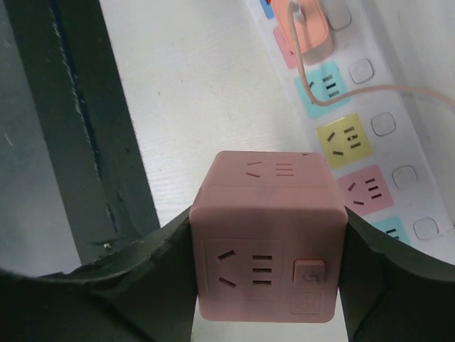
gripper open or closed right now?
It's closed around a pink cube adapter.
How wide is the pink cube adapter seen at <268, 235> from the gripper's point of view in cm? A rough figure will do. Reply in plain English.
I'd estimate 6 centimeters.
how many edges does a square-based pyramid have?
A square-based pyramid has eight edges.
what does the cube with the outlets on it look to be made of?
Hard plastic
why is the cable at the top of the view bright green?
It's not green, it's pale pink.
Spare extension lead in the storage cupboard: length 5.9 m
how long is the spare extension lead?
5.9 m
